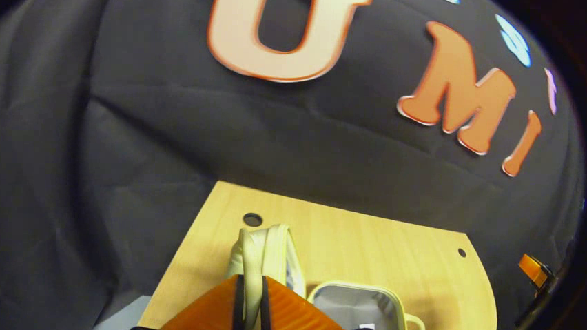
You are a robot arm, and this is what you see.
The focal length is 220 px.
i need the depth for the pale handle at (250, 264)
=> 13.8 cm
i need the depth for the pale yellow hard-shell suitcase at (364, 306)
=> 37.1 cm
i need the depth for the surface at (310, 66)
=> 43.7 cm
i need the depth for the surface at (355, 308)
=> 36.6 cm
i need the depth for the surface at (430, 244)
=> 68.7 cm
